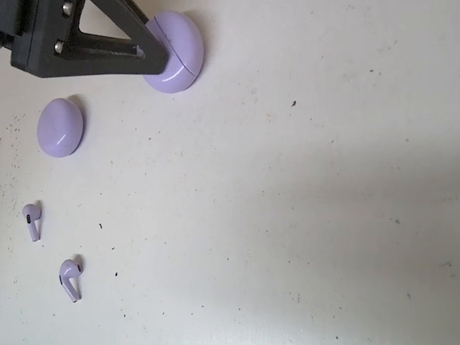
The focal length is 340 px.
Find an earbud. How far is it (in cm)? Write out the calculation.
Pixel: (72, 270)
Edge pixels: (69, 295), (71, 260)
Size in the image = √((71 − 69)² + (295 − 260)²) = 35 px
Physical size ≈ 2.7 cm
Distance = focal length × physical size ÷ size in the image = 340 × 2.7 ÷ 35 = 26.2 cm
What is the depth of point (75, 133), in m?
0.29
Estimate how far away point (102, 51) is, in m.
0.22
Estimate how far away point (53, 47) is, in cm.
19.9
